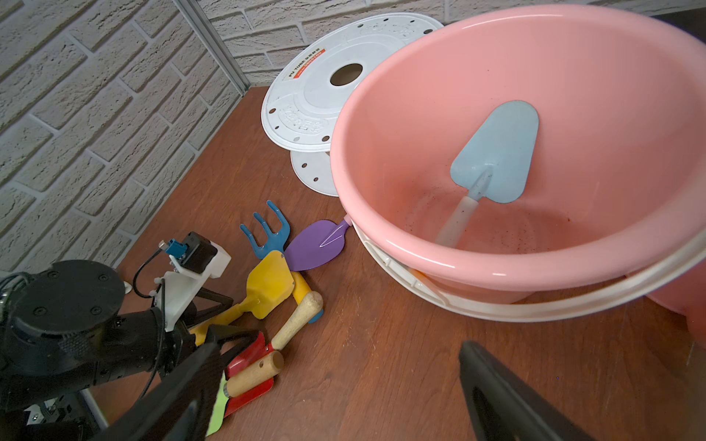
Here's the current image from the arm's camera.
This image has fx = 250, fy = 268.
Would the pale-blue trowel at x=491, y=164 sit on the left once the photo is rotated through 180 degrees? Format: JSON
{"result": "yes"}
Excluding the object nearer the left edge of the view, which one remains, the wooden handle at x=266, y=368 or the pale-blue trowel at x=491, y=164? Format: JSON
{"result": "the pale-blue trowel"}
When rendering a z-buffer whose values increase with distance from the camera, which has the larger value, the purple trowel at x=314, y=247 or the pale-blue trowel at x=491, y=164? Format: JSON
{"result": "the purple trowel"}
